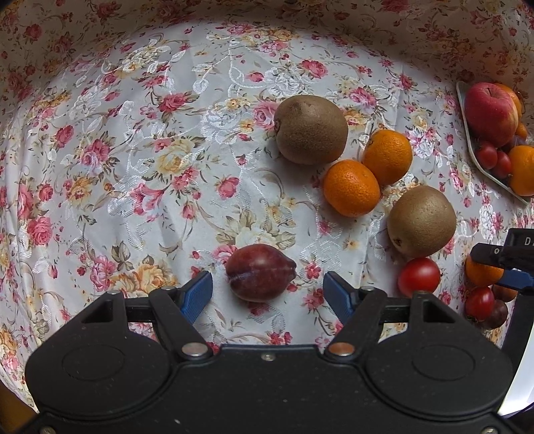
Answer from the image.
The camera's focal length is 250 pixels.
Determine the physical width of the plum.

3.7 cm

